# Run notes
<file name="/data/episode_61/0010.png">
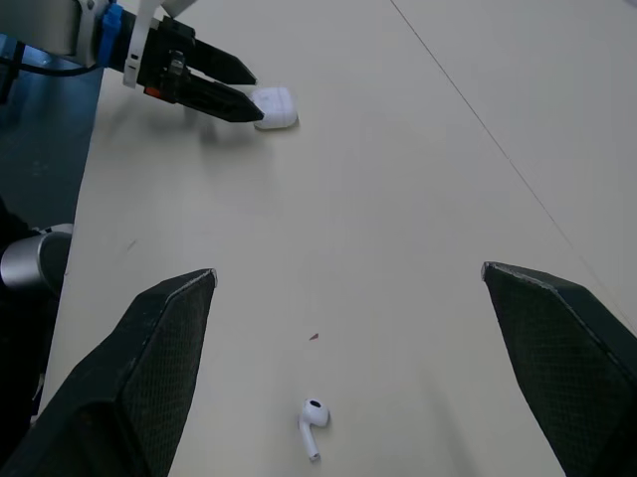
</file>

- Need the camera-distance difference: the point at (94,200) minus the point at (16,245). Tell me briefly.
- Just about -6.6 cm.
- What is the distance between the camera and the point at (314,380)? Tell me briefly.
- Around 23.4 cm.
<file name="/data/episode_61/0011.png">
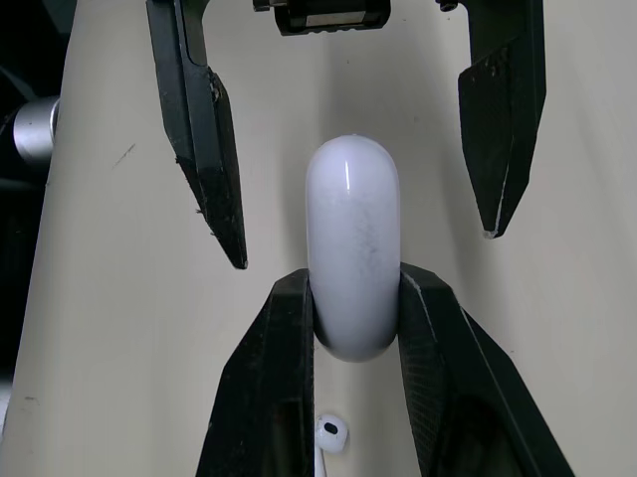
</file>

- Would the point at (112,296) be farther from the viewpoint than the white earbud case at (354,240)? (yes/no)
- Yes.
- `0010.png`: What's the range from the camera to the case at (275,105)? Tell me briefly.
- About 36.6 cm.
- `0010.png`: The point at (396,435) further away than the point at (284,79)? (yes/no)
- No.
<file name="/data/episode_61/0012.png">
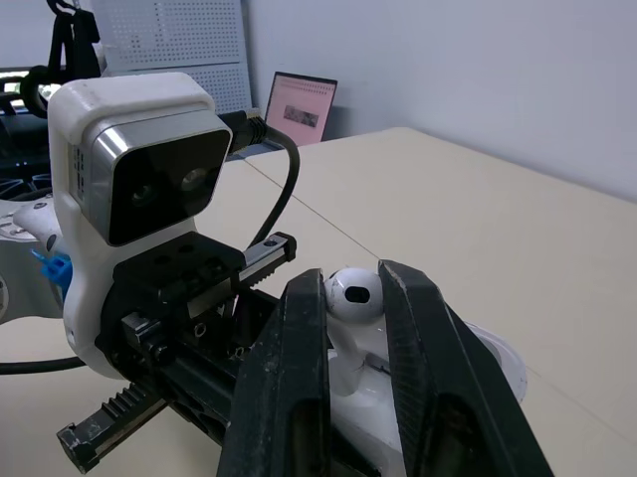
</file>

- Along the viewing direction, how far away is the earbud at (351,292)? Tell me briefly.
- 9.2 cm from the camera.
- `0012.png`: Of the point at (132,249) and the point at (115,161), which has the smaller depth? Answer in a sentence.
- I'd say the point at (115,161).
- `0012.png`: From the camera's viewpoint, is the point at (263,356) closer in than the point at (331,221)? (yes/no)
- Yes.
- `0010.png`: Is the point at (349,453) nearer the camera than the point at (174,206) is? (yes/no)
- Yes.
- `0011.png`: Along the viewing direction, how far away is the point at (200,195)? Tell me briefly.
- About 9.2 cm.
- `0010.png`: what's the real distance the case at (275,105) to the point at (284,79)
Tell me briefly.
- About 7.2 cm apart.
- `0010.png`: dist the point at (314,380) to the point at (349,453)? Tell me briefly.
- Best guess: 4.5 cm.
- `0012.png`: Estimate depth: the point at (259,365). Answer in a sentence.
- Its depth is about 6.5 cm.
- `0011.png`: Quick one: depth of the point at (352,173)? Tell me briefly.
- About 7.9 cm.
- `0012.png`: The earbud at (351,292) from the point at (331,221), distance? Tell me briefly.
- Around 41.2 cm, point to point.
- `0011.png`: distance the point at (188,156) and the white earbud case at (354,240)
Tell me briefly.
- Looks like 4.4 cm.
